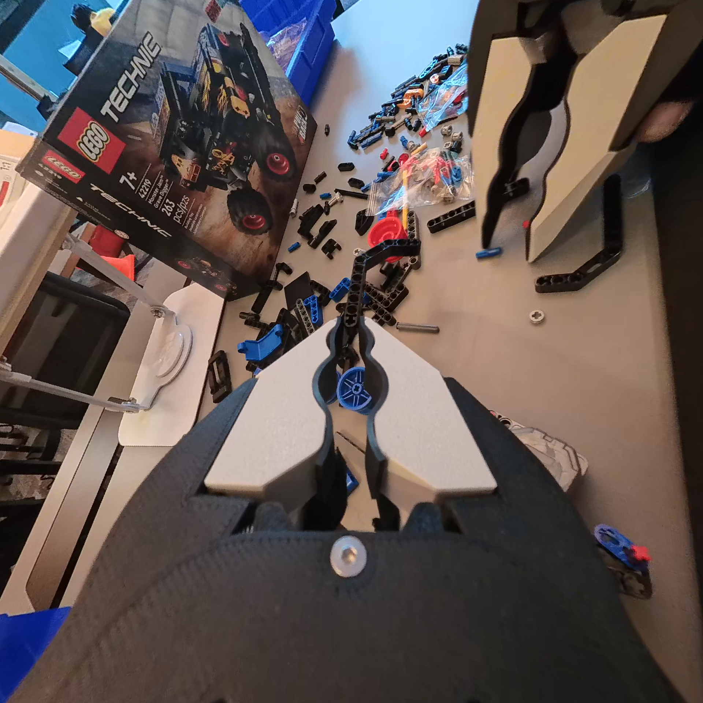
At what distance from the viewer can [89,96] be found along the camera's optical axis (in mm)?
205

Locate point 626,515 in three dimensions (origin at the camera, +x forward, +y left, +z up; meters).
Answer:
(0.128, -0.119, -0.071)

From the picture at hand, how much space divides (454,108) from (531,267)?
18.7 cm

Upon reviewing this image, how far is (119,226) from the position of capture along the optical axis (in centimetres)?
26.0

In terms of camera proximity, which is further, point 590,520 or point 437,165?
point 437,165

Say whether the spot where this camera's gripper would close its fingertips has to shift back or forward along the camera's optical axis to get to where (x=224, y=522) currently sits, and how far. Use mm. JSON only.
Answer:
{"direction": "back", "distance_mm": 94}

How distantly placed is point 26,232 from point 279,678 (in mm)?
363

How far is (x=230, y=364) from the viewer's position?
320 mm

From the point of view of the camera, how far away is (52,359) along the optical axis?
1057 mm

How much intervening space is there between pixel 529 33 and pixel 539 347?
0.152 meters

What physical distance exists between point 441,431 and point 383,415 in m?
0.016

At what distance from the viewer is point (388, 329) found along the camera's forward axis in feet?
0.749

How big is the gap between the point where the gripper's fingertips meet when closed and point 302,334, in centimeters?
12.3

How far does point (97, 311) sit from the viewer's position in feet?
3.749

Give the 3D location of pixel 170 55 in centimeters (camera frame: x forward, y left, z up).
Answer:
(24.8, 15.2, 24.9)

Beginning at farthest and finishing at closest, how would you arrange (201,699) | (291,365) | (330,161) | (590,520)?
(330,161), (590,520), (291,365), (201,699)

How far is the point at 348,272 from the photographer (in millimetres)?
273

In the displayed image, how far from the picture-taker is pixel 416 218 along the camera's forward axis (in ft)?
0.808

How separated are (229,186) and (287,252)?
0.083 meters

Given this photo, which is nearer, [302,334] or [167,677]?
[167,677]

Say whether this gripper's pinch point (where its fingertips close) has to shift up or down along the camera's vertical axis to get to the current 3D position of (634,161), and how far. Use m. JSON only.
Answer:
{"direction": "up", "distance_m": 0.098}

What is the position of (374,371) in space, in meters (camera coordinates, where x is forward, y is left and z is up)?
(0.100, -0.008, -0.007)

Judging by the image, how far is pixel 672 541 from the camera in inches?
4.67

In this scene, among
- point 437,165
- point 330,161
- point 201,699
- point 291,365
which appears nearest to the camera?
point 201,699

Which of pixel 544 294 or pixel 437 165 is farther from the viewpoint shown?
pixel 437 165

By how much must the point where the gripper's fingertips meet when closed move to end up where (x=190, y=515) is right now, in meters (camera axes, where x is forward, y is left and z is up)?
(-0.093, 0.032, -0.048)

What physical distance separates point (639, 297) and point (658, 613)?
0.138m
